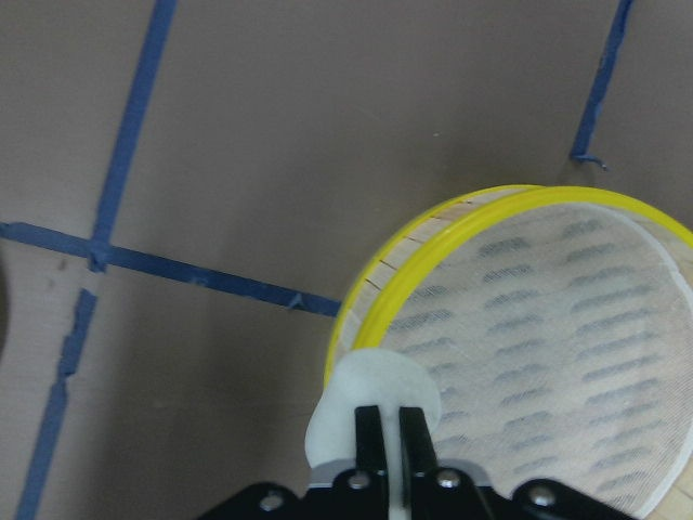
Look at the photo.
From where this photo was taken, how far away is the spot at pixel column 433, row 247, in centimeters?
22.1 centimeters from the camera.
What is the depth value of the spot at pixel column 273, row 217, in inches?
Approximately 10.7 inches.
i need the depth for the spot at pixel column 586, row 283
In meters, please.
It's roughly 0.276 meters from the lens.
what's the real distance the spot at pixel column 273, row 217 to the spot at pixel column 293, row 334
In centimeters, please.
roughly 6.6 centimeters
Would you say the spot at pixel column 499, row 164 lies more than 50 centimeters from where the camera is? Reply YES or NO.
NO.
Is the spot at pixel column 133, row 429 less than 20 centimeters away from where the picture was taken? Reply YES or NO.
NO.
